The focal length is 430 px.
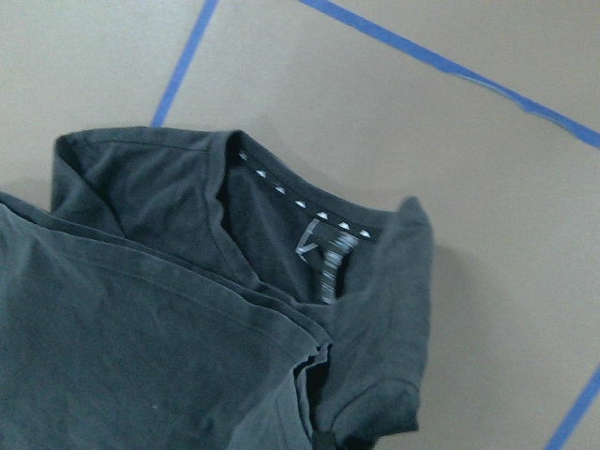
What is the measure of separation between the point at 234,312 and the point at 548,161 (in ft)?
0.862

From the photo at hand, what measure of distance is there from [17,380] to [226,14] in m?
0.372

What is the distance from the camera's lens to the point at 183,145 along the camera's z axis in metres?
0.348

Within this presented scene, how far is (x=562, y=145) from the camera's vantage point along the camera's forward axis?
0.312 m

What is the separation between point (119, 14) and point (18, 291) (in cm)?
25.8

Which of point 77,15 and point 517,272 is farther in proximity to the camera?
point 77,15

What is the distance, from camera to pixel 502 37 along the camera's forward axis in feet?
1.034

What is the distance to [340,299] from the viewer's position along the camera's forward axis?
327mm

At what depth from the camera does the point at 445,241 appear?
1.085 ft

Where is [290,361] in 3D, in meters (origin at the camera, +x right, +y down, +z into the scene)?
(-0.009, 0.107, 0.336)

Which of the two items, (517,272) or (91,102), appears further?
(91,102)

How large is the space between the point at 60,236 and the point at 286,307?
7.90 inches

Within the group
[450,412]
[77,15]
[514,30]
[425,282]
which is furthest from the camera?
[77,15]

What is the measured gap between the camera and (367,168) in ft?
1.108

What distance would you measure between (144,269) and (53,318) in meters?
0.105

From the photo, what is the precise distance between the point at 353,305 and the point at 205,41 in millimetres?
242

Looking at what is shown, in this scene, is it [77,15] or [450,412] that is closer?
[450,412]

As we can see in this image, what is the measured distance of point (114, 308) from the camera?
371 mm

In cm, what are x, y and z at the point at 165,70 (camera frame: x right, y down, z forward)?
(-11.3, -12.8, 36.2)

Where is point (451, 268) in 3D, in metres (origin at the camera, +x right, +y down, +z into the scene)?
(0.115, 0.034, 0.331)

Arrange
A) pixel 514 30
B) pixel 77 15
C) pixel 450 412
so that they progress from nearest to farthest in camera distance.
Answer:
pixel 514 30
pixel 450 412
pixel 77 15

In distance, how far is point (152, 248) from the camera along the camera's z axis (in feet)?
1.184

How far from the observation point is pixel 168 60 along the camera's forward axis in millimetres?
362
